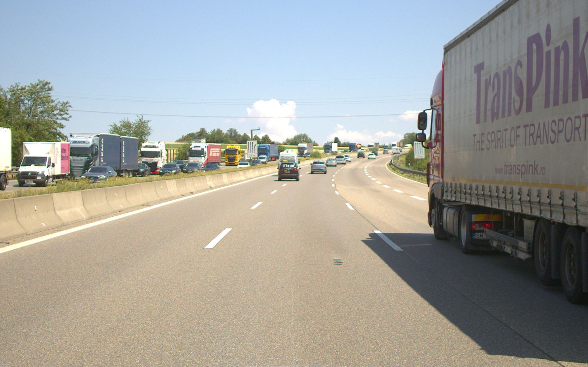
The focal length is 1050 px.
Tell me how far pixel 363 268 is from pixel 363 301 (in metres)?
3.84

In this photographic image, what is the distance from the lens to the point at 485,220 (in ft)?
57.5

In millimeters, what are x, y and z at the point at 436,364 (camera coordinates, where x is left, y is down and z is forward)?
(-1130, 1441, 8220)

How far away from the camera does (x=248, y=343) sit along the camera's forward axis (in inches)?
364

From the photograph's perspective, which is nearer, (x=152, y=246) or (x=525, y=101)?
(x=525, y=101)

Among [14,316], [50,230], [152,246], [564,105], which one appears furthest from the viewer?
[50,230]

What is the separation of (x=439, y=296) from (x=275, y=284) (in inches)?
89.8

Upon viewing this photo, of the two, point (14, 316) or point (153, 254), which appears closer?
point (14, 316)

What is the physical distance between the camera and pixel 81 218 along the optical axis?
26897mm

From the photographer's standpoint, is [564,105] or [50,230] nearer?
[564,105]

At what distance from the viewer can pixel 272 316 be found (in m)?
10.9

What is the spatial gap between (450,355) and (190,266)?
800 centimetres

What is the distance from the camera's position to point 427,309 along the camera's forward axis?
11.5m

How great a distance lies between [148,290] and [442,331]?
4.39 metres

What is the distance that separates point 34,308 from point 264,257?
690 centimetres

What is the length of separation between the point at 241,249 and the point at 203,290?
6.28 metres

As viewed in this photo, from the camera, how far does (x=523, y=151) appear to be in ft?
48.3

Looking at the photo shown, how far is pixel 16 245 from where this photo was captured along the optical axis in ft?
64.1

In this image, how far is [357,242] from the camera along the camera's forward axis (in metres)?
21.4

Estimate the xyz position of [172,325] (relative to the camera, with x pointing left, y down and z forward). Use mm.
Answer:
(1146, 1387, 10033)

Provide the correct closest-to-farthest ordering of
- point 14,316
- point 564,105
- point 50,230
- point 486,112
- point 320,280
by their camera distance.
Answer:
point 14,316
point 564,105
point 320,280
point 486,112
point 50,230

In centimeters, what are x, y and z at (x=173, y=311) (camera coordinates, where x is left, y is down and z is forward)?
(125, 138, 1105)

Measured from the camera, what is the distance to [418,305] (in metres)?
11.8
